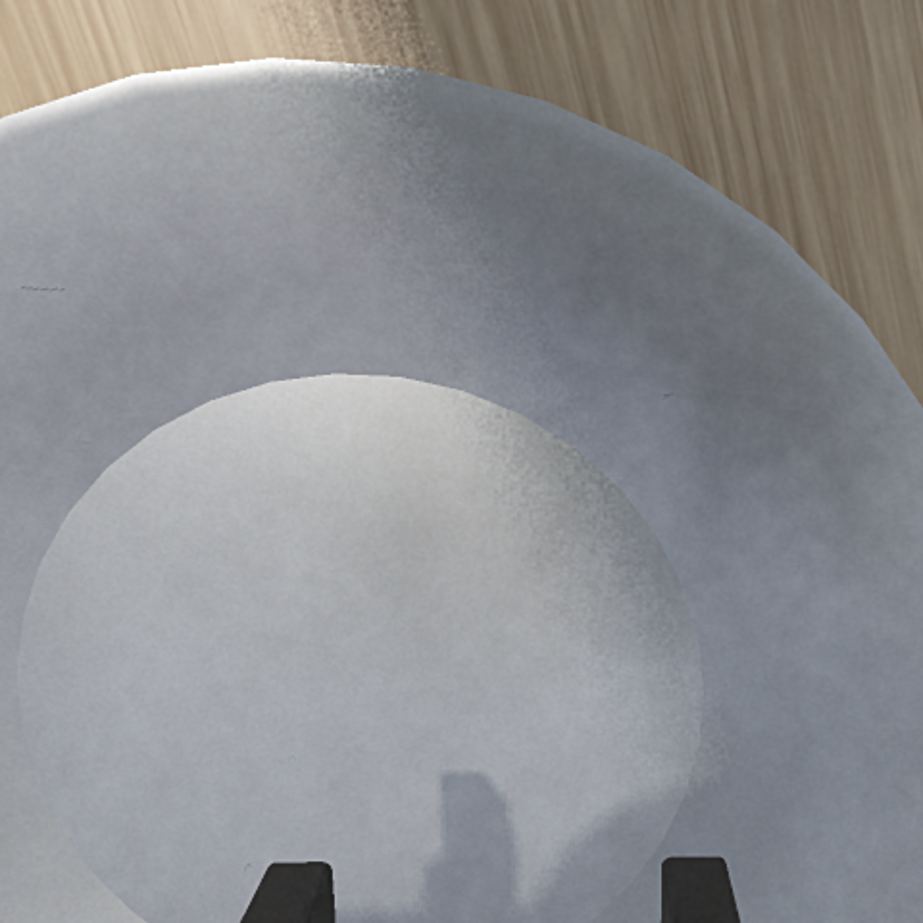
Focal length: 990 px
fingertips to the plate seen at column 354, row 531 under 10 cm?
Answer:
Yes
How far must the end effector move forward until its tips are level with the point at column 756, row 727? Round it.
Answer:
0.05 m
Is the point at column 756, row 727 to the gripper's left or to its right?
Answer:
Right
